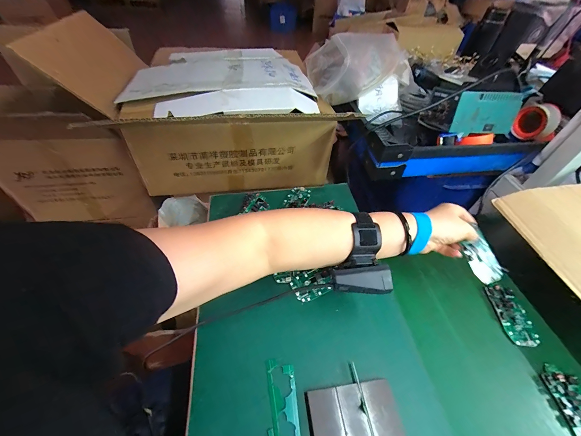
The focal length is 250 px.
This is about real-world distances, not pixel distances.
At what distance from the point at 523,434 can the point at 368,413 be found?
0.187 m

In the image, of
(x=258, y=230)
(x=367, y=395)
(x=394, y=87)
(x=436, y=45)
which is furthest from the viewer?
(x=436, y=45)

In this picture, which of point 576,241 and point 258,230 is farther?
point 576,241

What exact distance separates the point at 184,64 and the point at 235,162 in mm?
271

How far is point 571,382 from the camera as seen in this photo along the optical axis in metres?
0.330

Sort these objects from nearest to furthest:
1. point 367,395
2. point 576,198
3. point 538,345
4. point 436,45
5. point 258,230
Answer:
point 258,230 < point 367,395 < point 538,345 < point 576,198 < point 436,45

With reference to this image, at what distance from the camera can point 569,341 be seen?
439 mm

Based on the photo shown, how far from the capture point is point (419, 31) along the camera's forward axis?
0.757 meters

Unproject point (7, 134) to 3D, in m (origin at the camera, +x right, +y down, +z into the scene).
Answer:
(-0.609, -0.179, 0.548)

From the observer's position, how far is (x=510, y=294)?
0.412 meters

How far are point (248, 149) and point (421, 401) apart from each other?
1.862 feet

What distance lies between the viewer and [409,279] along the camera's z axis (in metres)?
0.412

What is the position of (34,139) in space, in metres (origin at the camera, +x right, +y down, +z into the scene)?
(-0.570, -0.175, 0.567)

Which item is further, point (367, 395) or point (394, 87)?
point (394, 87)

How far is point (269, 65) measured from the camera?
2.159ft

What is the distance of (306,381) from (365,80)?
1.950ft

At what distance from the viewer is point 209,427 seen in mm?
289

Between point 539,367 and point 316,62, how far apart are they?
2.484ft

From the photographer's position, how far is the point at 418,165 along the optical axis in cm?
56.1

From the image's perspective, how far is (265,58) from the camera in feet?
2.247

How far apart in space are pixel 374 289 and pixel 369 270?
23 mm

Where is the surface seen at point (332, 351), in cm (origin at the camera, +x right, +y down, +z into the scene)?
(5.8, 18.1, 34.7)
